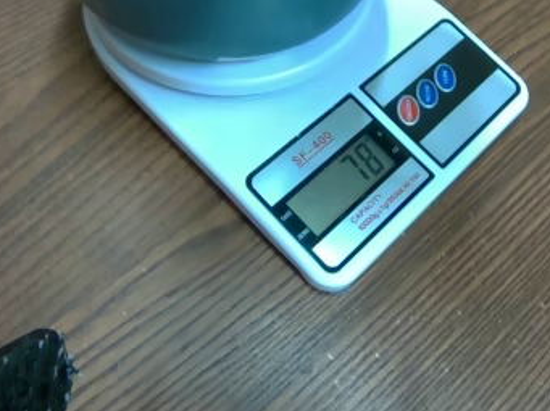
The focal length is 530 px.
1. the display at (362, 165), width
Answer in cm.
2.0 centimeters
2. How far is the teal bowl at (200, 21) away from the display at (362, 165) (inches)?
3.7 inches
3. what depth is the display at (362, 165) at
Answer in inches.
9.3 inches
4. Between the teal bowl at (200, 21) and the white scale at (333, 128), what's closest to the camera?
the teal bowl
